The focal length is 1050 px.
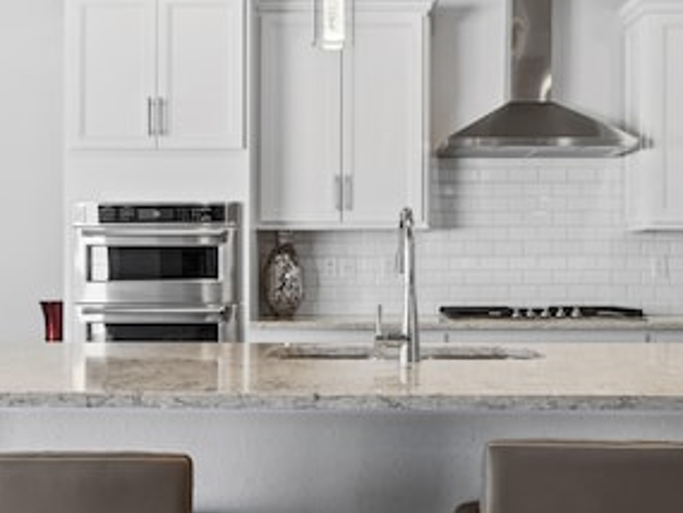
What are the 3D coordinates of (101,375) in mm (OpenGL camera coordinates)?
(-522, -258, -2274)

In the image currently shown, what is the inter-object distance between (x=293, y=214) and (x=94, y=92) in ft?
3.43

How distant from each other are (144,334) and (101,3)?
58.0 inches

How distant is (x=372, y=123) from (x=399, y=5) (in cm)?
55

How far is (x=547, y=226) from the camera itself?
5.28m

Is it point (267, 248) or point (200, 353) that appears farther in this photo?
point (267, 248)

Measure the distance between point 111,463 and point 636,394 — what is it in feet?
3.27

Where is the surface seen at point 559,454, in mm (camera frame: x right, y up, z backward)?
(399, -362, -1915)

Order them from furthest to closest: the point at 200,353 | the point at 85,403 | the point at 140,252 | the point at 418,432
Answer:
1. the point at 140,252
2. the point at 200,353
3. the point at 418,432
4. the point at 85,403

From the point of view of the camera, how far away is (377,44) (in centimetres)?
485

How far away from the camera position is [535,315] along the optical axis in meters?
4.95

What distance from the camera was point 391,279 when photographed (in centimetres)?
526

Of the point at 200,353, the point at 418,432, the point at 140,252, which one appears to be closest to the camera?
the point at 418,432

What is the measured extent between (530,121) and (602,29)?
2.51 feet

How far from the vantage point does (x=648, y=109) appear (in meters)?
4.91

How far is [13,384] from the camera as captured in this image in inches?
82.7

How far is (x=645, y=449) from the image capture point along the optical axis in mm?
1914

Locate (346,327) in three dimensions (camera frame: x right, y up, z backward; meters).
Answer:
(0.02, -0.31, -4.54)

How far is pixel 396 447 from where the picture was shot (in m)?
2.38

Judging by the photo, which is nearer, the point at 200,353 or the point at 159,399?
the point at 159,399

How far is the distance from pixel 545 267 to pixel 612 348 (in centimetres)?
228

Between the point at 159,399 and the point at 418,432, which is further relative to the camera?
the point at 418,432

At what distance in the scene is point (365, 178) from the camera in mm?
4854
